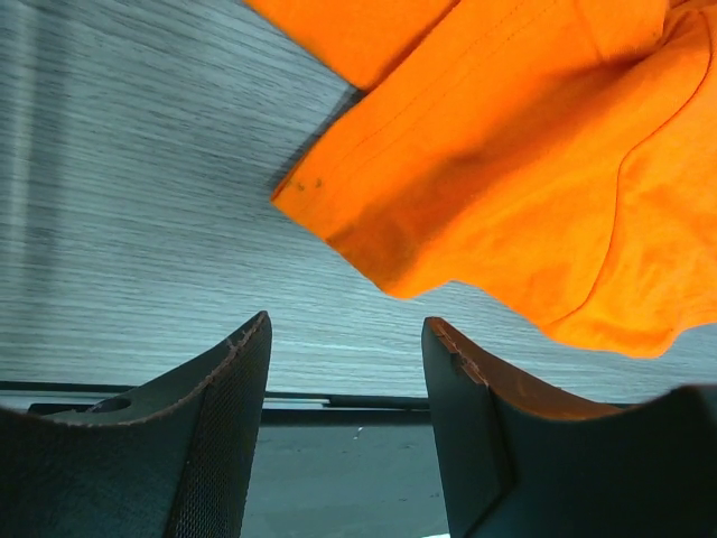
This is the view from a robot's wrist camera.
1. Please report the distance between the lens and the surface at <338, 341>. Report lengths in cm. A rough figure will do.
Roughly 21 cm.
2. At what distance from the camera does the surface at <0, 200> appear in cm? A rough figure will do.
14 cm or so.
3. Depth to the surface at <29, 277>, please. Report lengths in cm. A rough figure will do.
15 cm from the camera.
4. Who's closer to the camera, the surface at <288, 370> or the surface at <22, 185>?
The surface at <22, 185> is the nearer one.
